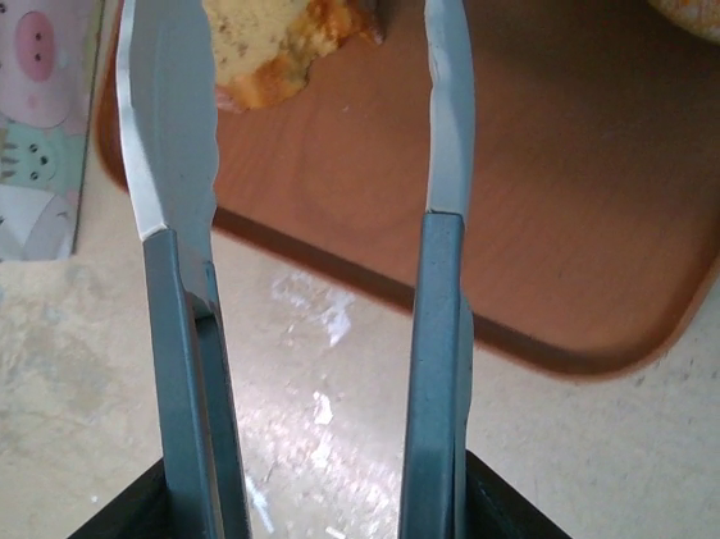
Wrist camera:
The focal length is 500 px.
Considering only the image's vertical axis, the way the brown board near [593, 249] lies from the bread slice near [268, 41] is down.
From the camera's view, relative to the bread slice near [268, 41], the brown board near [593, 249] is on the right.
